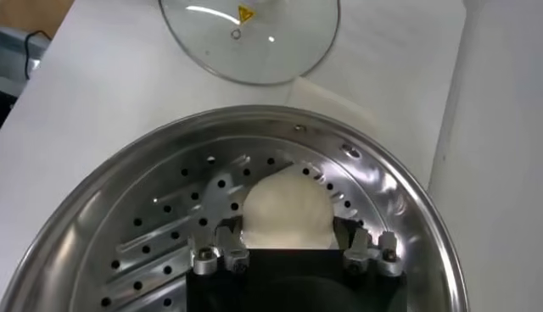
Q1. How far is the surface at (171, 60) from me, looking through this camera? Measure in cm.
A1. Somewhere near 40.5 cm.

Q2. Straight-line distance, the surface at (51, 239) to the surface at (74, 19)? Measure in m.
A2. roughly 0.361 m

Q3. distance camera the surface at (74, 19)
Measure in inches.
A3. 15.1 in, roughly.

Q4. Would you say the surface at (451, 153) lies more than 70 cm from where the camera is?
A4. Nope

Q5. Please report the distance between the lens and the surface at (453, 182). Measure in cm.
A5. The camera is 44.3 cm from the surface at (453, 182).

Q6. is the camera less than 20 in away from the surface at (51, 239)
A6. Yep

